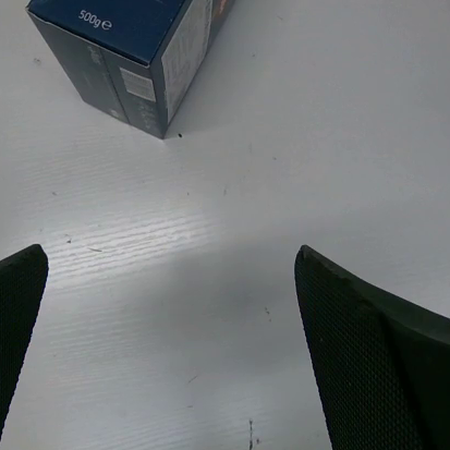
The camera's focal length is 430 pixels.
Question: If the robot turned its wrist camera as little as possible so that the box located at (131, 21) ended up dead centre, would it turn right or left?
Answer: Left

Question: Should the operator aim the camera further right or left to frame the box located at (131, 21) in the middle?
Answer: Left

